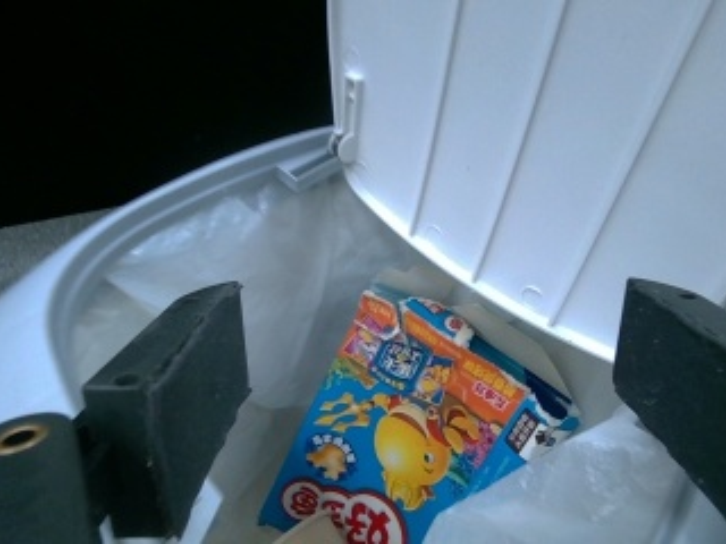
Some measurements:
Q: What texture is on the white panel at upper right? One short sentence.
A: It has thin raised parallel ridges.
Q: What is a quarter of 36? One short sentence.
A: A quarter of 36 is 9.
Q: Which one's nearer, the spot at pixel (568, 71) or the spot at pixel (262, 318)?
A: the spot at pixel (568, 71)
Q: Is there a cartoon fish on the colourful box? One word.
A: Yes
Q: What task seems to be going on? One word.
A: Disposal
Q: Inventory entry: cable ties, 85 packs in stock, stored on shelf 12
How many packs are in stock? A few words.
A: 85 packs
